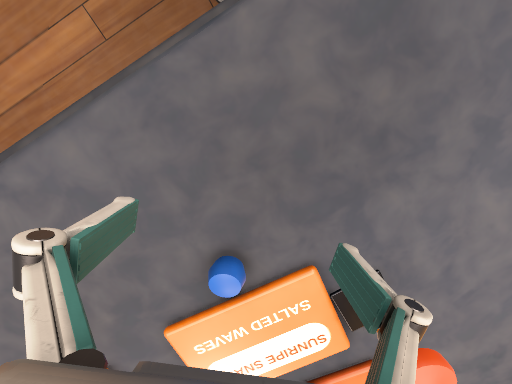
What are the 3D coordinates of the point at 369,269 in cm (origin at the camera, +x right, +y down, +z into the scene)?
(6.9, 4.7, 14.2)

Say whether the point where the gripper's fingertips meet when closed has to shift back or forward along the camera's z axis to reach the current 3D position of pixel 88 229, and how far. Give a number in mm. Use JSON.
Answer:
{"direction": "back", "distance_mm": 59}

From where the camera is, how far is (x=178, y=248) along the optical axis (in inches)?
10.78

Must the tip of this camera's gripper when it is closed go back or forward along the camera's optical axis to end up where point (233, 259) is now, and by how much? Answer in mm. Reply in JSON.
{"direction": "forward", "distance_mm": 97}

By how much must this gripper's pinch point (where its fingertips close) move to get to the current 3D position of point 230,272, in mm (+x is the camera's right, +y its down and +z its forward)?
(-16, 54, 80)

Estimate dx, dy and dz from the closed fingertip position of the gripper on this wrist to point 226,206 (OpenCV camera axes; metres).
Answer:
(-0.022, -0.016, 0.094)

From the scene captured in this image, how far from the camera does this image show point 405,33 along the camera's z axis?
22.5 centimetres

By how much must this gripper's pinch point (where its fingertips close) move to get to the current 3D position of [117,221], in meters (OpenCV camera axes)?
(-0.067, -0.016, -0.038)

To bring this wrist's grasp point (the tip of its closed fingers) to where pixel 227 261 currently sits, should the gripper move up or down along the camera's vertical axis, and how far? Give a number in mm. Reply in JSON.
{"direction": "down", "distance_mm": 45}

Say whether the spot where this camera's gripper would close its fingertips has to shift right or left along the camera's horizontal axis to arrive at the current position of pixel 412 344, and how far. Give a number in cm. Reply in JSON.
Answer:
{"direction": "right", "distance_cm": 7.9}

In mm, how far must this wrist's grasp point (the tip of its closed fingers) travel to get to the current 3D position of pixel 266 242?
115

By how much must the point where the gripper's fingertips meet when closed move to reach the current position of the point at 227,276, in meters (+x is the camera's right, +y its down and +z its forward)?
(-0.019, 0.057, 0.078)

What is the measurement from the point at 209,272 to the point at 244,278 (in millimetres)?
40

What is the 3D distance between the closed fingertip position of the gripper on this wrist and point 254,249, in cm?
11.7

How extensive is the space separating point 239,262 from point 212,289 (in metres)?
0.041

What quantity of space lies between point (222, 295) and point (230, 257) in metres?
0.042

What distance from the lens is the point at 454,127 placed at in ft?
0.829

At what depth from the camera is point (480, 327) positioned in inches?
13.09

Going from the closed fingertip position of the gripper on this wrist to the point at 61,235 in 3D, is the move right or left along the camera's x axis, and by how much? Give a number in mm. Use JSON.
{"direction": "left", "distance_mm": 72}

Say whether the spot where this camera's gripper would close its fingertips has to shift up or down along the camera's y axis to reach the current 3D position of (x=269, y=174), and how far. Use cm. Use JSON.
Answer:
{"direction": "up", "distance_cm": 5.1}
